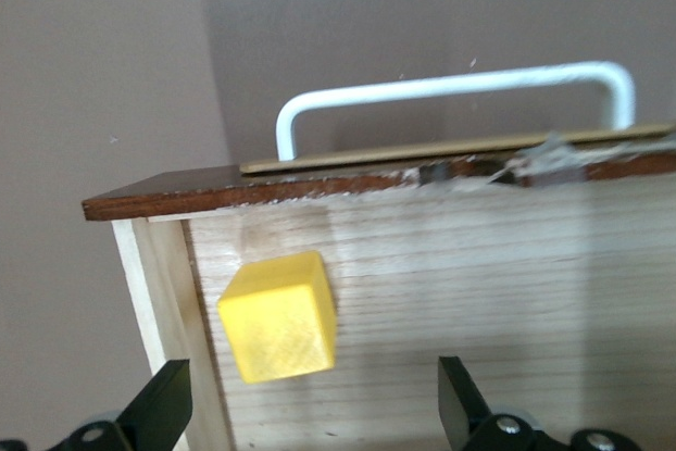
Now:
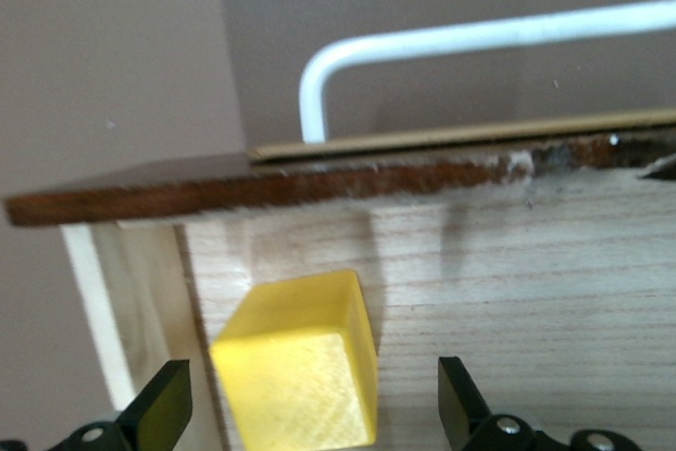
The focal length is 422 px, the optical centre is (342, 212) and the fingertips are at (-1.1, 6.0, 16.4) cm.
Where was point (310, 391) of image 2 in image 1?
[287, 332]
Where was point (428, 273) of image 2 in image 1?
[371, 252]
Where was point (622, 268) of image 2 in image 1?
[506, 245]
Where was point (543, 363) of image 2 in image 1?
[458, 315]
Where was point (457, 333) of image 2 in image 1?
[394, 295]
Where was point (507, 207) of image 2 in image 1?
[424, 202]
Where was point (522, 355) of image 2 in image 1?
[442, 310]
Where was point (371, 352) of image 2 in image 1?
[331, 311]
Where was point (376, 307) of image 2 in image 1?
[334, 278]
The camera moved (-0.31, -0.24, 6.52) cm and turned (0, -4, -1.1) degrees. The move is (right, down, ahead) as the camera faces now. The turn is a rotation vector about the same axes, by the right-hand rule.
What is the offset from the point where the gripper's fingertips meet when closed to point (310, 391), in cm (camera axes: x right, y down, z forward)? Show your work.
Same point in image 1: (287, 332)
Lens distortion: small
With the camera's turn undone = (287, 332) rotated by (0, 4, 1.1) degrees = (314, 330)
Disparity in y = 330 - 391 = -61 px
Pixels from centre = 330 - 212 = 118 px
Depth = (focal length × move down - pixels from centre × move ahead) / disparity = (422 × (-0.24) - 118 × 6.52) / (-61) = (-101.28 - 769.36) / (-61) = -870.64 / (-61) = 14.3 cm
Right of the camera = (x - centre x) × depth / focal length = (310 - 342) × 14.3 / 422 = -1.1 cm
Down from the camera = (y - centre y) × depth / focal length = (391 - 212) × 14.3 / 422 = 6.1 cm
From the fingertips = (right, down, depth) - fingertips = (-1.1, 6.1, 14.3) - (-1.1, 6.0, 16.4) = (0.0, 0.1, -2.1) cm
Is that point where the fingertips would close? yes
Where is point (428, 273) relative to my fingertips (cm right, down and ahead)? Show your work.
Same point in image 1: (371, 252)
Lens distortion: small
With the camera's turn undone = (371, 252) rotated by (0, 4, 1.1) degrees = (400, 253)
Disparity in x = 400 - 428 = -28 px
Pixels from centre = 400 - 342 = 58 px
Depth = (focal length × move right - pixels from centre × move ahead) / disparity = (422 × (-0.31) - 58 × 6.52) / (-28) = (-130.82 - 378.16) / (-28) = -508.98 / (-28) = 18.2 cm
Right of the camera = (x - centre x) × depth / focal length = (428 - 342) × 18.2 / 422 = 3.7 cm
Down from the camera = (y - centre y) × depth / focal length = (273 - 212) × 18.2 / 422 = 2.6 cm
From the fingertips = (right, down, depth) - fingertips = (3.7, 2.6, 18.2) - (-1.1, 6.0, 16.4) = (4.8, -3.4, 1.8) cm
Is that point where the fingertips would close? no
